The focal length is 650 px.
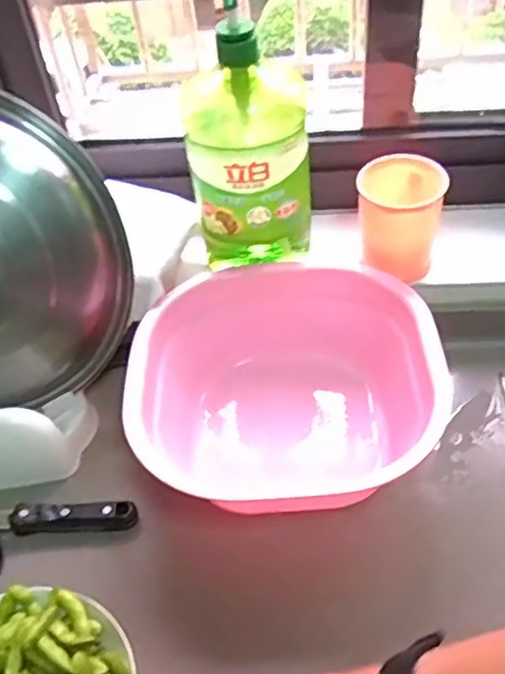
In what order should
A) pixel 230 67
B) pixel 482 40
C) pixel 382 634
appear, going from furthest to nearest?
pixel 482 40 > pixel 230 67 > pixel 382 634

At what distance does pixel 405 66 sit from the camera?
2.250 feet

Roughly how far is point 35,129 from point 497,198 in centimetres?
48.7

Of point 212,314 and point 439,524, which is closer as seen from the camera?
point 439,524

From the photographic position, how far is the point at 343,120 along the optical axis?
1121mm

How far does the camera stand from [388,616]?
498 mm

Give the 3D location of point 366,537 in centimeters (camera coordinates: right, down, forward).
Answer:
(9.5, 16.8, 52.9)

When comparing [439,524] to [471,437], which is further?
[471,437]

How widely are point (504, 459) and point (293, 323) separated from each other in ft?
0.789

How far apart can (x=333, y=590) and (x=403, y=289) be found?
0.915 ft

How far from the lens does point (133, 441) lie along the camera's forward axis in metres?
0.516

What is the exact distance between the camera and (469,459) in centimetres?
58.6

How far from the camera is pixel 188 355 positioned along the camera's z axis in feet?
2.096

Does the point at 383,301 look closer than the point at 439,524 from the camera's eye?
No

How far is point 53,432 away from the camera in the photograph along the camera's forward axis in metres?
0.597

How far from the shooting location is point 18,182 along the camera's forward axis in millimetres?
558

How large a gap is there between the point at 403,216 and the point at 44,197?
0.328 m

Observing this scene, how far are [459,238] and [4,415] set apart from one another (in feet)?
1.624

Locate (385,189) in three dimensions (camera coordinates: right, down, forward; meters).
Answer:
(0.138, -0.153, 0.679)

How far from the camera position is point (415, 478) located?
1.856ft

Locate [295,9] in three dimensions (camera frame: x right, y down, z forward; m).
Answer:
(0.077, -0.576, 1.179)

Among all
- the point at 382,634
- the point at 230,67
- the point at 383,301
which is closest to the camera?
the point at 382,634

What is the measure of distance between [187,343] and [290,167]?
0.193 meters
